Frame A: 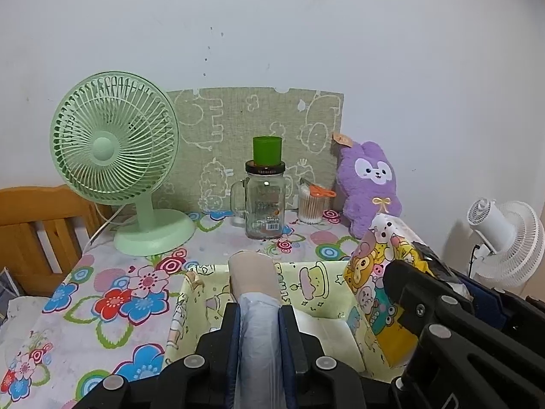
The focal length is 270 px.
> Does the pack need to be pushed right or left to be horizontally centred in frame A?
Left.
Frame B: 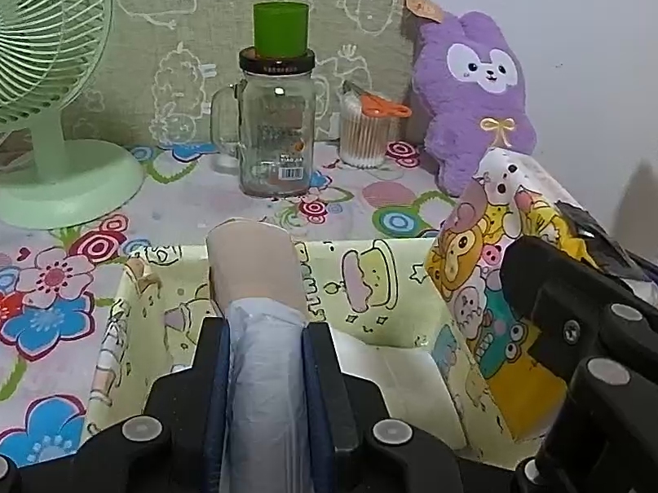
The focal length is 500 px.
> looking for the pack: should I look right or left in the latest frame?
Right.
